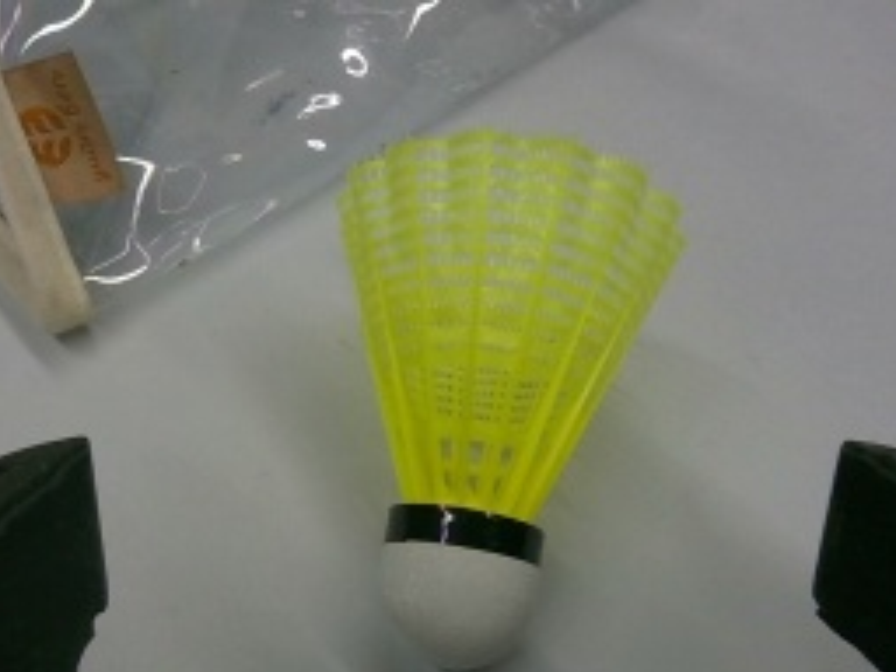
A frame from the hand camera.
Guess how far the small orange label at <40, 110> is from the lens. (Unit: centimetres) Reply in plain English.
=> The small orange label at <40, 110> sits 16.5 centimetres from the camera.
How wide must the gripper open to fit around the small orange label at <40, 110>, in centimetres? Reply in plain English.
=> A gripper closing on the small orange label at <40, 110> needs an opening of about 1.7 centimetres.
